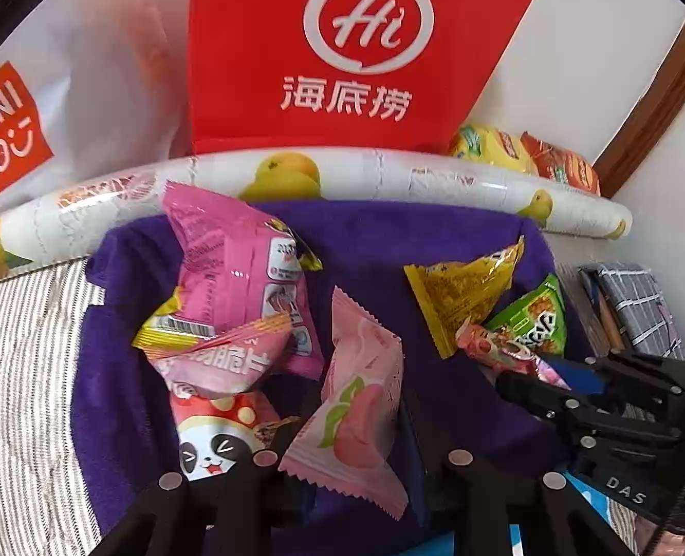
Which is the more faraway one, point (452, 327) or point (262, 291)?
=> point (452, 327)
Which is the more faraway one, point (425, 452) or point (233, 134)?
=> point (233, 134)
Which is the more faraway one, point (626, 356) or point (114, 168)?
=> point (114, 168)
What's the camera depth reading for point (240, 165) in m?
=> 0.179 metres
